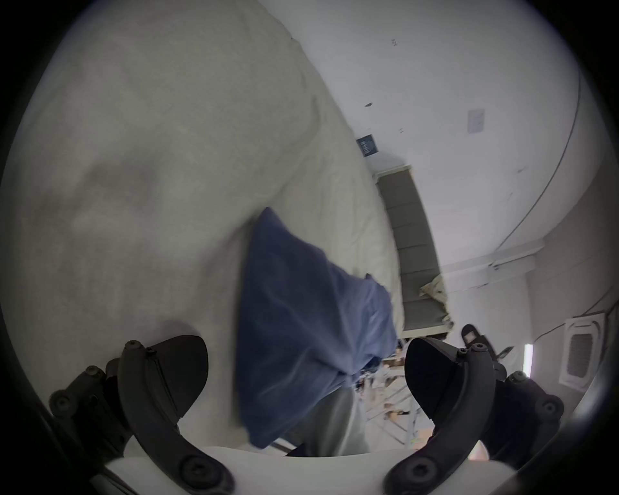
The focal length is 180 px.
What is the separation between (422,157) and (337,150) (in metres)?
1.217

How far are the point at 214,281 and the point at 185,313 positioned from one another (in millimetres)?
26

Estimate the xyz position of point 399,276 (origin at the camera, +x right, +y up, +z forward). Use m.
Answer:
(0.514, -0.162, 0.970)

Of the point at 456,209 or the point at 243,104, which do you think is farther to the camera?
the point at 456,209

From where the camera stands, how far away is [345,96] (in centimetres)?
79.6

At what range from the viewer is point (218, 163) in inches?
4.20

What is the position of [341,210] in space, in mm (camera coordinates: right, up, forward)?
(61, 73, 341)

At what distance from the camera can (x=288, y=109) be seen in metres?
0.209

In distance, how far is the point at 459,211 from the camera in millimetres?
1766

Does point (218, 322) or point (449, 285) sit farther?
point (449, 285)

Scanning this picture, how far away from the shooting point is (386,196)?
3.943 ft

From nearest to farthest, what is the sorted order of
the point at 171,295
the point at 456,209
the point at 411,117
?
the point at 171,295 → the point at 411,117 → the point at 456,209

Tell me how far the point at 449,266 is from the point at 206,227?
3.582 meters

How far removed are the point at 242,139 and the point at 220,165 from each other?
0.133ft

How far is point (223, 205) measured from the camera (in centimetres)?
10.9

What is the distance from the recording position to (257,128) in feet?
0.485

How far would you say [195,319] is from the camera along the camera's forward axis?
0.265 ft

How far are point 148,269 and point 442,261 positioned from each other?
347.4 centimetres

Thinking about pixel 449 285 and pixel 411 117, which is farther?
pixel 449 285

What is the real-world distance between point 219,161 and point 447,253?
10.871 feet

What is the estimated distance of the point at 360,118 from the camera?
0.932m

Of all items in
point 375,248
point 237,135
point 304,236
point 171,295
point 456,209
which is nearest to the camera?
point 171,295

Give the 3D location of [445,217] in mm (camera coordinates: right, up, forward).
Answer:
(1739, 396, 1918)
